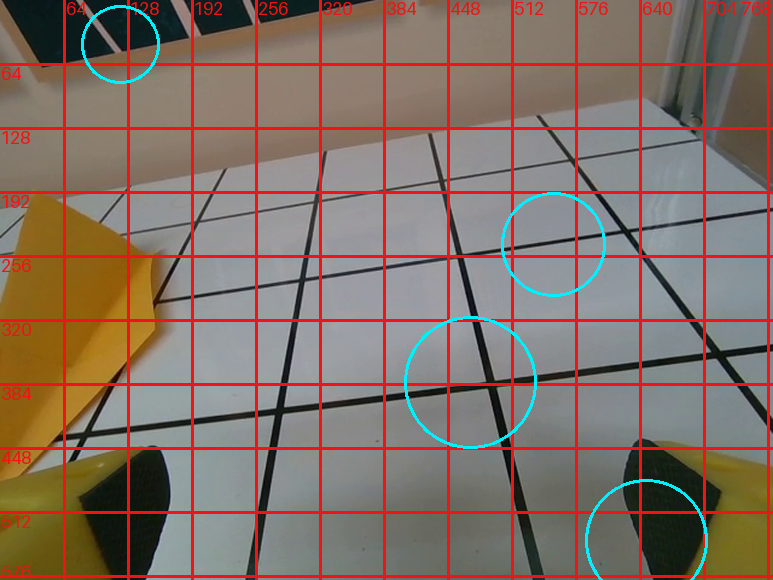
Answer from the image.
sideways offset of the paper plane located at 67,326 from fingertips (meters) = 0.191 left
